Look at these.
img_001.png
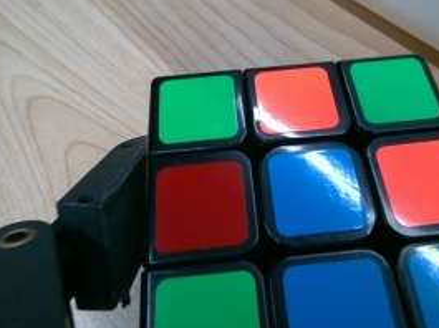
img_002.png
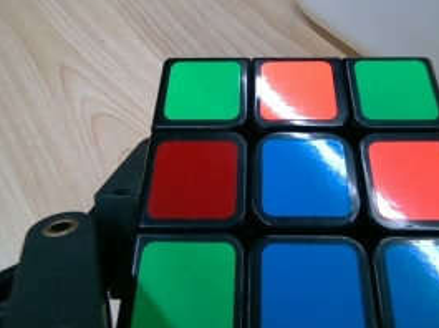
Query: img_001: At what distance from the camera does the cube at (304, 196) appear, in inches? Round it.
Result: 2 inches
